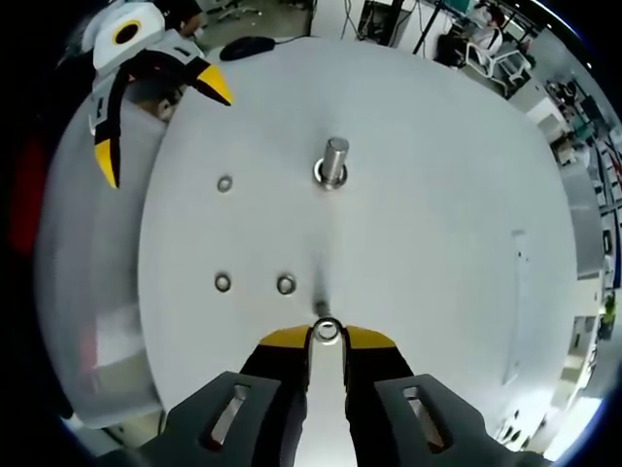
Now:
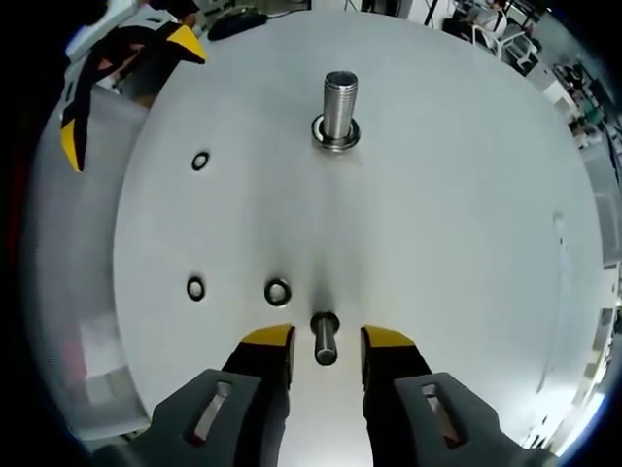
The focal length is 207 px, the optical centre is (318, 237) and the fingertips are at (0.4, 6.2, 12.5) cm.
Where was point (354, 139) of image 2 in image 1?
[343, 180]
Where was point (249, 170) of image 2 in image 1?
[265, 197]
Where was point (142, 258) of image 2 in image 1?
[170, 258]
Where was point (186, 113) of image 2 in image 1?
[204, 135]
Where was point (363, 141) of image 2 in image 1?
[351, 179]
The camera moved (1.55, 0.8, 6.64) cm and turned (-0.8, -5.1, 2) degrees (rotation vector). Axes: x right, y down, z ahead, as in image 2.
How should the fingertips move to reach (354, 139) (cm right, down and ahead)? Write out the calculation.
Match in image 1: (343, 180)
Lens distortion: too large to triangulate
Estimated depth ≈ 13.9 cm
Right of the camera ≈ 2.7 cm
Down from the camera ≈ -7.2 cm
Offset = (right, down, depth) - fingertips = (2.7, -7.2, 13.9) - (0.4, 6.2, 12.5) = (2.3, -13.4, 1.4) cm
Between the fingers? no
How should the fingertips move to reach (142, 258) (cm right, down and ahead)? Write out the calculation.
Match in image 1: (170, 258)
Lens distortion: too large to triangulate
Estimated depth ≈ 14.3 cm
Right of the camera ≈ -16.8 cm
Down from the camera ≈ 2.0 cm
Offset = (right, down, depth) - fingertips = (-16.8, 2.0, 14.3) - (0.4, 6.2, 12.5) = (-17.2, -4.2, 1.8) cm
Between the fingers? no
